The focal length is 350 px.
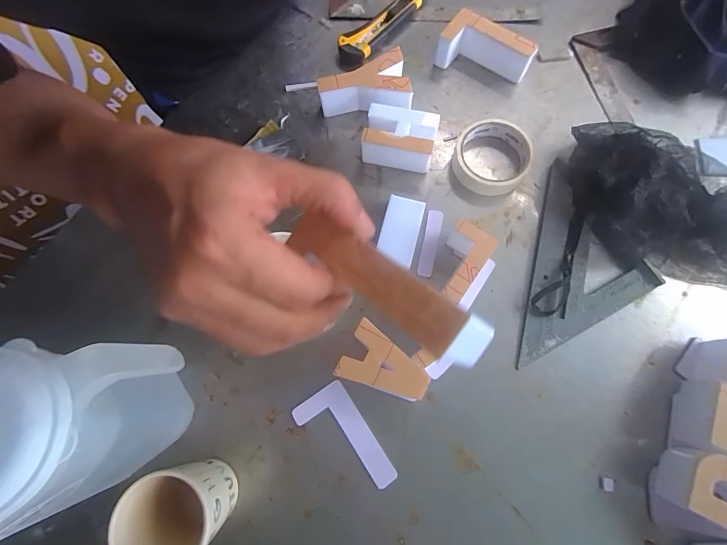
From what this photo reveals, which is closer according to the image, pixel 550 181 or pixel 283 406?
pixel 283 406

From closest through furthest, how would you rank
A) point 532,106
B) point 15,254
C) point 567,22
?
point 532,106, point 567,22, point 15,254

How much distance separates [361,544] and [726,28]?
2.308 feet

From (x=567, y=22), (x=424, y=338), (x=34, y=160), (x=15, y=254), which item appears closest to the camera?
(x=424, y=338)

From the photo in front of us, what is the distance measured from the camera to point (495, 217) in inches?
16.52

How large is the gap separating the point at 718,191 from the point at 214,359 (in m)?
0.596

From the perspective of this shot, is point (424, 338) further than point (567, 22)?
No

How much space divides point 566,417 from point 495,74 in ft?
1.412

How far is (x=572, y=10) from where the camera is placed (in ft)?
1.676

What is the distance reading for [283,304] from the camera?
154 millimetres

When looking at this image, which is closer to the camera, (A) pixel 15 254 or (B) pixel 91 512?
(B) pixel 91 512

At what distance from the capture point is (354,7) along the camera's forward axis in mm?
505

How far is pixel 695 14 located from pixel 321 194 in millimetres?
561

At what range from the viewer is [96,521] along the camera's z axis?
1.133 feet

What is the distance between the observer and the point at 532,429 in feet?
1.158

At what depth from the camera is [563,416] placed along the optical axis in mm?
354

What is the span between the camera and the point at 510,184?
41.7cm

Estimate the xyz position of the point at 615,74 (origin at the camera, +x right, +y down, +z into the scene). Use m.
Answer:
(0.333, -0.260, 0.464)

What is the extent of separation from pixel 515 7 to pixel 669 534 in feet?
2.126

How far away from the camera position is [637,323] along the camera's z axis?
381mm

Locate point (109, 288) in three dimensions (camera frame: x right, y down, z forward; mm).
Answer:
(-314, 20, 436)

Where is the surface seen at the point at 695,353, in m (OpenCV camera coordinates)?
(0.340, 0.083, 0.361)

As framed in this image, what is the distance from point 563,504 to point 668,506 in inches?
3.93
